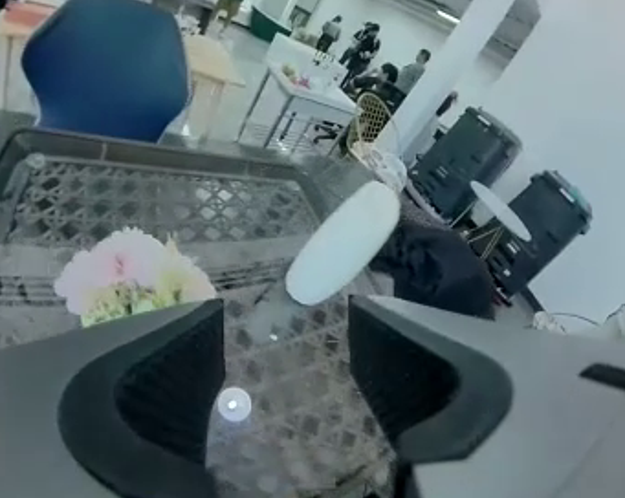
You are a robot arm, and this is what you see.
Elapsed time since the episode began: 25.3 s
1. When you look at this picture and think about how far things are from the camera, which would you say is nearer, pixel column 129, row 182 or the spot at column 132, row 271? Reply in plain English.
The spot at column 132, row 271 is closest.
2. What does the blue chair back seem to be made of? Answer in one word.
Plastic
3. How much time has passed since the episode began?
25.3 seconds have passed since the episode began.
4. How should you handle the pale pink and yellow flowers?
Gently, without crushing the petals.
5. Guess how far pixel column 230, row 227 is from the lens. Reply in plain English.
Pixel column 230, row 227 sits about 45.3 cm away.
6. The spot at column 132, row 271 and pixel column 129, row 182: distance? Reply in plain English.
Roughly 23.1 cm in a straight line.
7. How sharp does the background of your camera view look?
The background looks rather soft and blurry.
